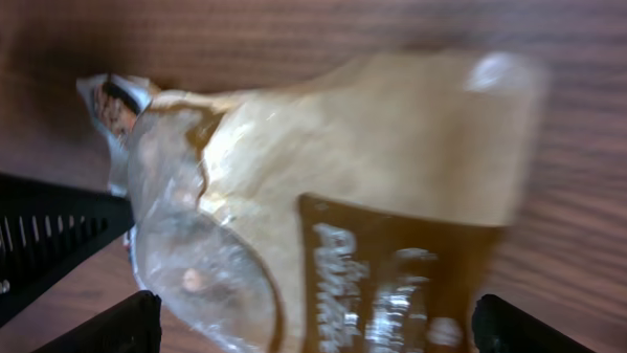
the packet at (x=325, y=190) distance along gripper axis (centimeters) = 8.2
